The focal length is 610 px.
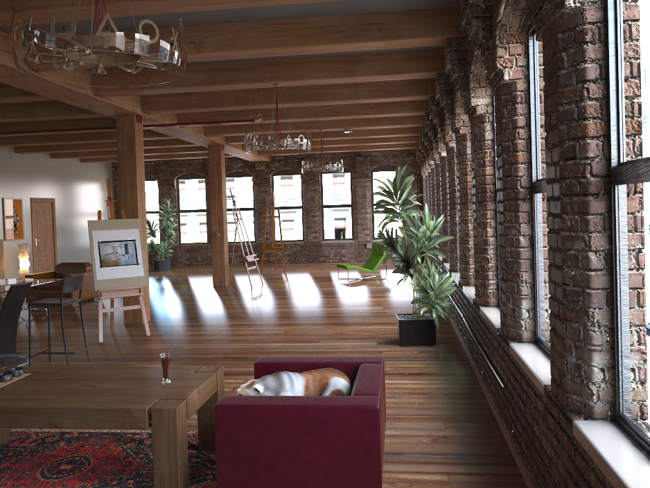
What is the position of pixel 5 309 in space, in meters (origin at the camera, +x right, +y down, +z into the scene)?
(-3.47, 0.71, 6.68)

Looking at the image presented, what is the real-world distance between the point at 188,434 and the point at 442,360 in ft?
9.65

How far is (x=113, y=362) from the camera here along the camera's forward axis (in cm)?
680

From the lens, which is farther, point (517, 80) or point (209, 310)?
point (209, 310)

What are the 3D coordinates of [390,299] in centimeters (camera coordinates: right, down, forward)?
(114, 97, 1072)

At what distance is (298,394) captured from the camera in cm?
365

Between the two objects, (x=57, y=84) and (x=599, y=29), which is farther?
(x=57, y=84)

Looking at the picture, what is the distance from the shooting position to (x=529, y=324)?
4013mm

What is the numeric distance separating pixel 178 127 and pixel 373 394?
8102mm

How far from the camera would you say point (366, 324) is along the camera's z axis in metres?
8.55

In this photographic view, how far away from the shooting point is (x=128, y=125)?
8.94 meters

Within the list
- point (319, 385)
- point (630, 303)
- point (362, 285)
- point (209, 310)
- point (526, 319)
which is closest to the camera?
point (630, 303)

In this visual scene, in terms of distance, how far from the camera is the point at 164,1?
14.2 ft

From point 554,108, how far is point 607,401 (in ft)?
4.16

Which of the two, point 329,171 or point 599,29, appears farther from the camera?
point 329,171

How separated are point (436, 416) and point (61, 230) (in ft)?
44.4

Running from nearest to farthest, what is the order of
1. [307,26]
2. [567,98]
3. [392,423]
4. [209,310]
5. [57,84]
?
[567,98]
[392,423]
[307,26]
[57,84]
[209,310]

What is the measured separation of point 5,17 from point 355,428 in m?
3.93

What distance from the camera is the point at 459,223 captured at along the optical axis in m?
7.15

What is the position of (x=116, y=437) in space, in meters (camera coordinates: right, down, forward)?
(-1.49, 1.38, 4.44)

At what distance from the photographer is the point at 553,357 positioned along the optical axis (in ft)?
9.51

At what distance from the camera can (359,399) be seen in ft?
10.7

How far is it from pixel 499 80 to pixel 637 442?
261 centimetres
